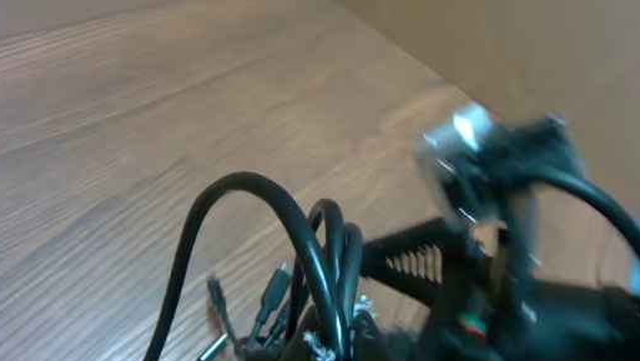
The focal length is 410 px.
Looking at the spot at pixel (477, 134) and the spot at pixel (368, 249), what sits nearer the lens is the spot at pixel (477, 134).
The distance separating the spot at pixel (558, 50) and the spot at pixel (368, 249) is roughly 0.567 m.
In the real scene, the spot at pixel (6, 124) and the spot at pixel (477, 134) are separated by 0.469 m, point to point.
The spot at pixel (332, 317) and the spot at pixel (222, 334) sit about 0.310 m from each other.
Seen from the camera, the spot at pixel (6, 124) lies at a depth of 0.425 m.
